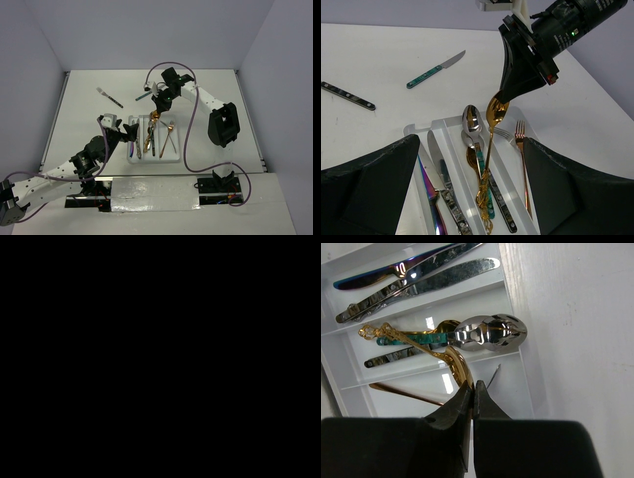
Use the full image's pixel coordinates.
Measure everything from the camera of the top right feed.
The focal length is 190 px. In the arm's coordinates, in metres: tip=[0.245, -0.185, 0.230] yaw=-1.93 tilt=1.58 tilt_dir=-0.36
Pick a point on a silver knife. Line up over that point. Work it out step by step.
Silver knife: at (438, 171)
Spot straight below the gripper: (435, 211)
Offset right in the picture ≈ -0.003 m
Offset up in the picture ≈ 0.066 m
Picture right, in the arm's axes = (cos(yaw), sin(yaw)) = (cos(-1.93), sin(-1.93)) = (-0.352, -0.936)
Picture up, in the arm's axes = (-sin(yaw), cos(yaw)) = (0.936, -0.352)
Move = offset right · picture right + offset up · picture up = -0.003 · (-0.352, -0.936) + 0.066 · (0.936, -0.352) = (0.063, -0.020) m
New position = tip + move = (0.245, -0.185) + (0.063, -0.020) = (0.308, -0.205) m
Length of the move = √(0.063² + (-0.020)²) = 0.066 m
Already lined up (within 0.02 m)? 0.066 ≥ 0.02, so no
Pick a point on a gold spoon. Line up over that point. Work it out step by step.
Gold spoon: at (489, 147)
Spot straight below the gripper: (435, 211)
Offset right in the picture ≈ 0.081 m
Offset up in the picture ≈ 0.111 m
Picture right, in the arm's axes = (cos(yaw), sin(yaw)) = (cos(-1.93), sin(-1.93)) = (-0.352, -0.936)
Picture up, in the arm's axes = (-sin(yaw), cos(yaw)) = (0.936, -0.352)
Move = offset right · picture right + offset up · picture up = 0.081 · (-0.352, -0.936) + 0.111 · (0.936, -0.352) = (0.075, -0.115) m
New position = tip + move = (0.245, -0.185) + (0.075, -0.115) = (0.320, -0.300) m
Length of the move = √(0.075² + (-0.115)²) = 0.137 m
Already lined up (within 0.02 m)? 0.137 ≥ 0.02, so no
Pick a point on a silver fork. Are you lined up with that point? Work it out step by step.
Silver fork: at (502, 132)
Spot straight below the gripper: (435, 211)
Offset right in the picture ≈ 0.124 m
Offset up in the picture ≈ 0.173 m
Picture right, in the arm's axes = (cos(yaw), sin(yaw)) = (cos(-1.93), sin(-1.93)) = (-0.352, -0.936)
Picture up, in the arm's axes = (-sin(yaw), cos(yaw)) = (0.936, -0.352)
Move = offset right · picture right + offset up · picture up = 0.124 · (-0.352, -0.936) + 0.173 · (0.936, -0.352) = (0.118, -0.177) m
New position = tip + move = (0.245, -0.185) + (0.118, -0.177) = (0.363, -0.362) m
Length of the move = √(0.118² + (-0.177)²) = 0.213 m
Lined up (within 0.02 m)? 0.213 ≥ 0.02, so no
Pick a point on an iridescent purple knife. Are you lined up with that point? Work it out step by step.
Iridescent purple knife: at (429, 198)
Spot straight below the gripper: (435, 211)
Offset right in the picture ≈ -0.012 m
Offset up in the picture ≈ 0.018 m
Picture right, in the arm's axes = (cos(yaw), sin(yaw)) = (cos(-1.93), sin(-1.93)) = (-0.352, -0.936)
Picture up, in the arm's axes = (-sin(yaw), cos(yaw)) = (0.936, -0.352)
Move = offset right · picture right + offset up · picture up = -0.012 · (-0.352, -0.936) + 0.018 · (0.936, -0.352) = (0.021, 0.005) m
New position = tip + move = (0.245, -0.185) + (0.021, 0.005) = (0.266, -0.180) m
Length of the move = √(0.021² + 0.005²) = 0.022 m
Lined up (within 0.02 m)? 0.022 ≥ 0.02, so no
